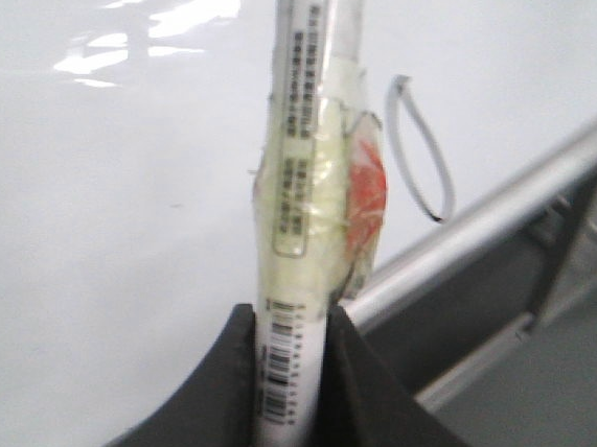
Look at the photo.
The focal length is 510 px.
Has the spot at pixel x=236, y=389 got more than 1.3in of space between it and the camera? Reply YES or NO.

YES

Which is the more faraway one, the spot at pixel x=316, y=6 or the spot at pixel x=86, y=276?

spot at pixel x=86, y=276

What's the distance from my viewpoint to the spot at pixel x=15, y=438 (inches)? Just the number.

7.9

